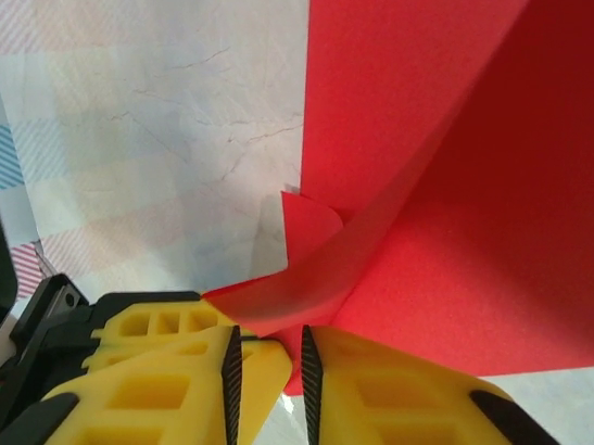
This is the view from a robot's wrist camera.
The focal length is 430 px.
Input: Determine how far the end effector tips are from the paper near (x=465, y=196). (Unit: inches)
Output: Close to 2.2 in.
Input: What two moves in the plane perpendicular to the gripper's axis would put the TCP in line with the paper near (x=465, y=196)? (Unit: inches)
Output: Go 1.7 in to the right and 1.1 in up.
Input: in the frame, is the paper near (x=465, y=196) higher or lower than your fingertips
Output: The paper near (x=465, y=196) is higher in the frame.
